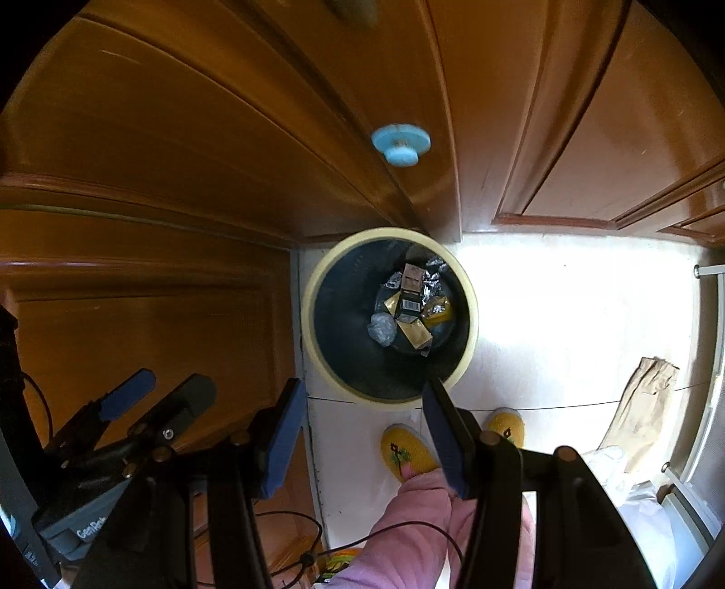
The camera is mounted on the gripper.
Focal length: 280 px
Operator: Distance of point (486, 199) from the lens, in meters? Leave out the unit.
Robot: 0.296
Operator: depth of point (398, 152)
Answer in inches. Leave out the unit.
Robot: 5.7
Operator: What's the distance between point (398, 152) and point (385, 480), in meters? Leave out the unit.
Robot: 0.714
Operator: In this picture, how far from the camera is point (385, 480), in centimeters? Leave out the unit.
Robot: 62.2
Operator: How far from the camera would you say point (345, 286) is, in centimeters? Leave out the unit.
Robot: 46.5
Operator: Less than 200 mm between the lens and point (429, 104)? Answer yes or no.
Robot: yes
